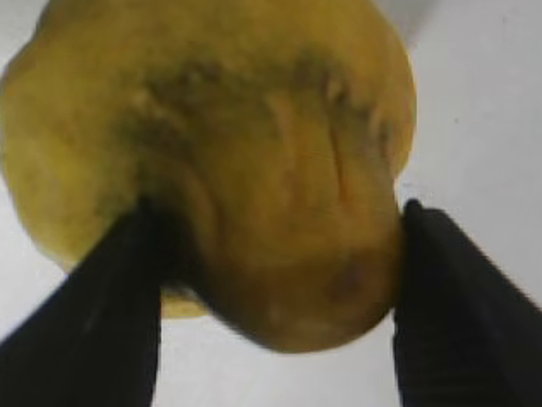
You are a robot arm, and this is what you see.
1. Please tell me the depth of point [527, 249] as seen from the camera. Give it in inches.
Maybe 8.4 in.
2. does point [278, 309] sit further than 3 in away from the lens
Yes.
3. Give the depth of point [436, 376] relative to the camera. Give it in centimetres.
Estimated at 10.2 cm.
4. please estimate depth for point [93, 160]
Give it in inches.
Around 4.9 in.
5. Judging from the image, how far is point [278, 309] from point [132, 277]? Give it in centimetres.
Estimated: 1.9 cm.
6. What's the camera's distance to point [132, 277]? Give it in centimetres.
Point [132, 277] sits about 10.1 cm away.
